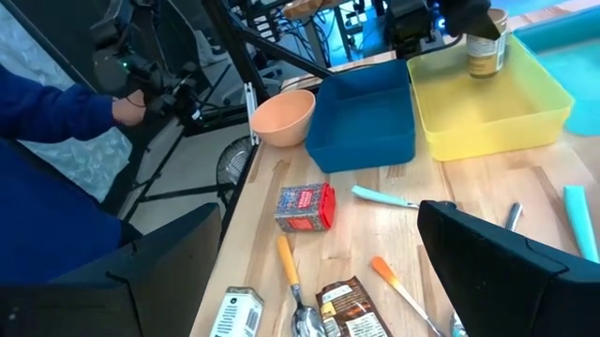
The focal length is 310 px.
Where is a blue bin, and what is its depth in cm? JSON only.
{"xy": [361, 132], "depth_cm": 61.4}
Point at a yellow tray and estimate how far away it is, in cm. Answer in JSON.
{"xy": [528, 103], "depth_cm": 50.4}
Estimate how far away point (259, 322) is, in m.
0.401
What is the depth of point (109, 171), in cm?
237.3
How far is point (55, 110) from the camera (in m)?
0.573
